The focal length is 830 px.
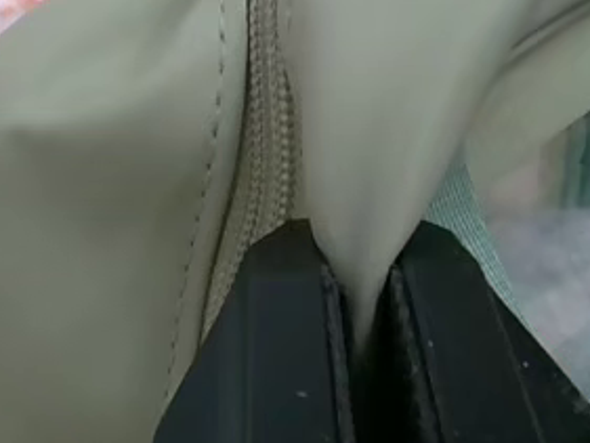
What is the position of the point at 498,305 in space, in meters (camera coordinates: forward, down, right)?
(0.072, 0.007, 0.017)

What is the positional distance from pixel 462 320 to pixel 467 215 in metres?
0.028

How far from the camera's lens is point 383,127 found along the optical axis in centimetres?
8.7

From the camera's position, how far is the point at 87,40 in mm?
113

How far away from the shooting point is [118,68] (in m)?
0.108

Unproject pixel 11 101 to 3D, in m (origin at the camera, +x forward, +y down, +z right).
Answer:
(0.109, -0.016, -0.038)

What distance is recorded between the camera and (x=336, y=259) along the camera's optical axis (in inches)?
3.26

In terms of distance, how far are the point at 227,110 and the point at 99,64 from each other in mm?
22

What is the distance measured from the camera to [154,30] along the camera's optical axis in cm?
11.0

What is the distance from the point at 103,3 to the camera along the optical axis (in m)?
0.116

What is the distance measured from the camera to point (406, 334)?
0.228 feet

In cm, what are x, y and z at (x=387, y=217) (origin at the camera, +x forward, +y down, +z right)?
(8.2, -0.1, 0.9)

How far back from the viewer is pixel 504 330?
2.73 inches

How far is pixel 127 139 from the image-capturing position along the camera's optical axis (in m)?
0.104

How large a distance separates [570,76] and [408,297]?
5.9 cm

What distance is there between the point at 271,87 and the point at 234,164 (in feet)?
0.034

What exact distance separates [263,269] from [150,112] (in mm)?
34
